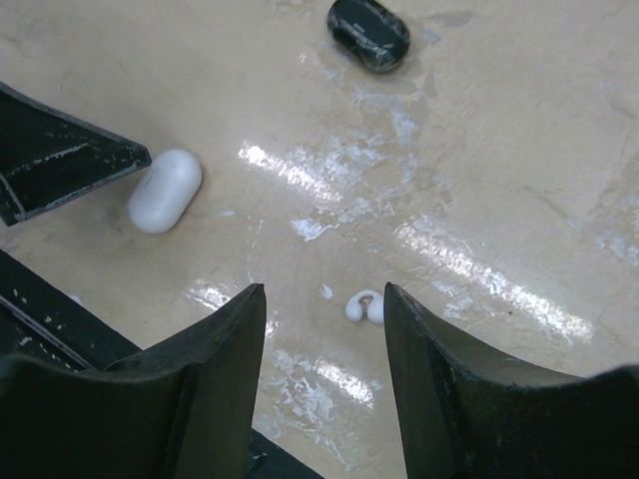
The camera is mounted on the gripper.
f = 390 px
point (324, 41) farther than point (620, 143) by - 1.8 in
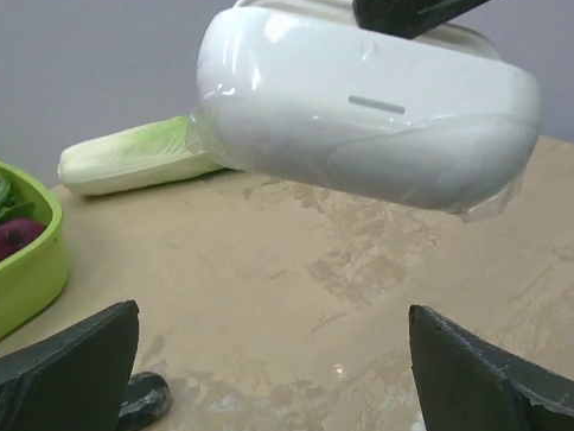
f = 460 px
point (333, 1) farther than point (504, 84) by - 1.1 in
